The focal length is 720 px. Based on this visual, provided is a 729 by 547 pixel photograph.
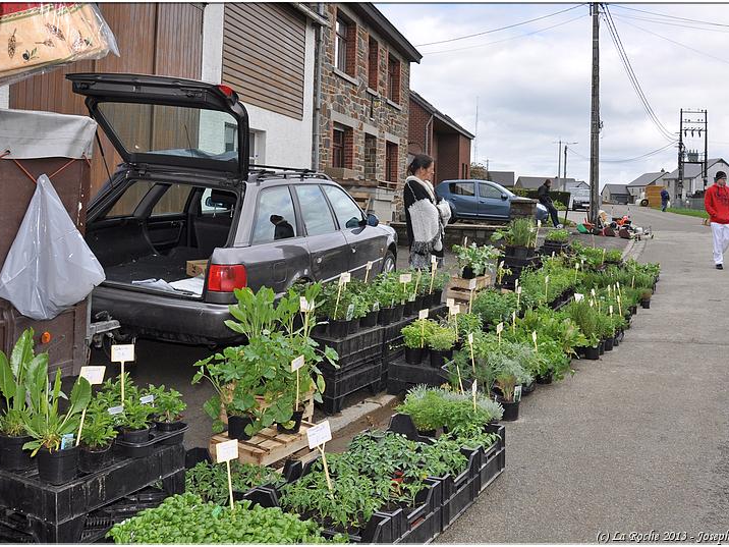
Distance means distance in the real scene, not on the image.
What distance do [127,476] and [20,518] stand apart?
18.8 inches

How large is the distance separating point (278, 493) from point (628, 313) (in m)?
7.21

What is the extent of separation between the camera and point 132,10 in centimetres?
958

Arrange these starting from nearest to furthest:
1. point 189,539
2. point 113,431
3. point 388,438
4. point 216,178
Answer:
point 189,539 → point 113,431 → point 388,438 → point 216,178

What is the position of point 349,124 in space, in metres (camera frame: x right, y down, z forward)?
(-0.36, -3.68, 17.85)

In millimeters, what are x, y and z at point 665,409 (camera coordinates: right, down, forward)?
(2507, 1137, 5958)

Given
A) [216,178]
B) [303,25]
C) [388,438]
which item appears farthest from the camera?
[303,25]

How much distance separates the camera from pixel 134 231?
7.43 meters

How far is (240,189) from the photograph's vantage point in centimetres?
619

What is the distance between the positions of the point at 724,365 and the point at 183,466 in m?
5.99

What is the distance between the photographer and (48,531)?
315 cm

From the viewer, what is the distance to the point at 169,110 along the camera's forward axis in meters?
9.56

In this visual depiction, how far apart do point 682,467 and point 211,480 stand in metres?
3.05

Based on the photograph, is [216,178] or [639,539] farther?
[216,178]

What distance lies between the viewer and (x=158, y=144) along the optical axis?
9571mm

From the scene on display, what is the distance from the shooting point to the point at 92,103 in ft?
20.5

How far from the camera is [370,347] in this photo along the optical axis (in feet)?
20.0

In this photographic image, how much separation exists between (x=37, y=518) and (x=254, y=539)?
100 centimetres

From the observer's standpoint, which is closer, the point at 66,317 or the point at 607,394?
the point at 66,317

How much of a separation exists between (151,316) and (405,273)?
2.45 m

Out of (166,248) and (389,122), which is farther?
(389,122)

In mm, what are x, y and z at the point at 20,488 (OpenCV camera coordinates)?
(-1524, 953, 3222)

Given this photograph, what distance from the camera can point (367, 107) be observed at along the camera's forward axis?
19.1 meters
